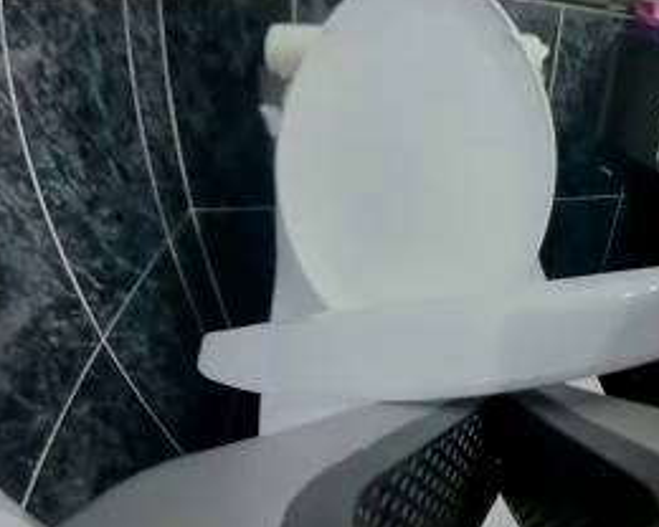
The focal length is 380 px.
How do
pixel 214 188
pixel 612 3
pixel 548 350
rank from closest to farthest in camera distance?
1. pixel 548 350
2. pixel 612 3
3. pixel 214 188

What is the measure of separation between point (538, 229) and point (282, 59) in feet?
1.429

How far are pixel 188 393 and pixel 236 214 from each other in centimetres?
34.3

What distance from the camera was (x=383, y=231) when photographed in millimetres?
494

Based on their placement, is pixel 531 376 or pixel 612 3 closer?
pixel 531 376

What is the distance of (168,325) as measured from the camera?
2.303 feet

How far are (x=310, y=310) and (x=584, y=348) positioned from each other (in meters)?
0.498

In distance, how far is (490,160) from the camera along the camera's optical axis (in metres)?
0.443

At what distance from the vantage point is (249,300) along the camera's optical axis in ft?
3.037

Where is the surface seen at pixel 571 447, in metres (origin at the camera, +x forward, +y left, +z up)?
(0.067, -0.046, -0.041)

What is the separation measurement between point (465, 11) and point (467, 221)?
0.882 feet

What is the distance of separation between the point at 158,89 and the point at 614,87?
817mm

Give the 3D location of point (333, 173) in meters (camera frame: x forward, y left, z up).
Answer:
(0.471, -0.002, 0.107)

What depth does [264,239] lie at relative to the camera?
2.707 ft

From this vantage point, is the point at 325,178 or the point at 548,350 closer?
the point at 548,350

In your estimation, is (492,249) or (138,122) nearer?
(492,249)

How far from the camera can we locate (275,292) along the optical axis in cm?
64.3

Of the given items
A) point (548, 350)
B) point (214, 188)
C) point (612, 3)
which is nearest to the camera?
point (548, 350)

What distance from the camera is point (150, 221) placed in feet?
2.140

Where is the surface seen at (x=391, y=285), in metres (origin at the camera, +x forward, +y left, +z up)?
(0.515, -0.079, -0.029)

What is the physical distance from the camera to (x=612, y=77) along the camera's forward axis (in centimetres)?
52.4

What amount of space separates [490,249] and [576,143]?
1.207 feet

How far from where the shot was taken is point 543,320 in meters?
0.079
